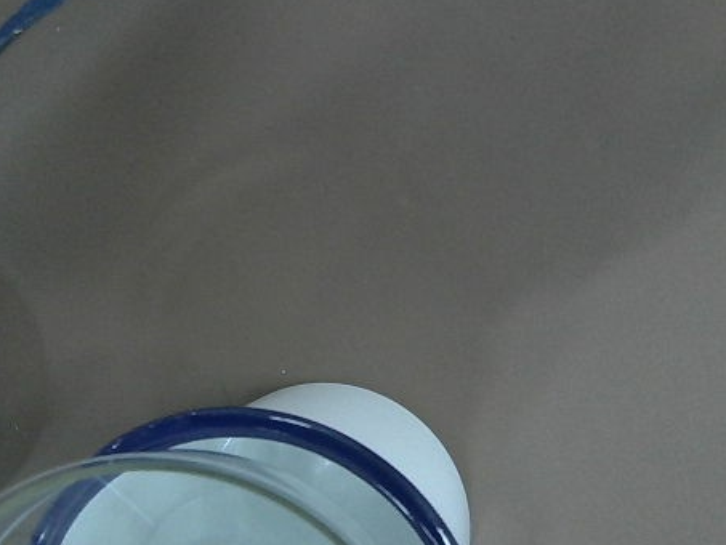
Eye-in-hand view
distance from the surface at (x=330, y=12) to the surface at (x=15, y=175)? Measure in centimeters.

12.9

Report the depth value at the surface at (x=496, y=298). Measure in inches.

9.8

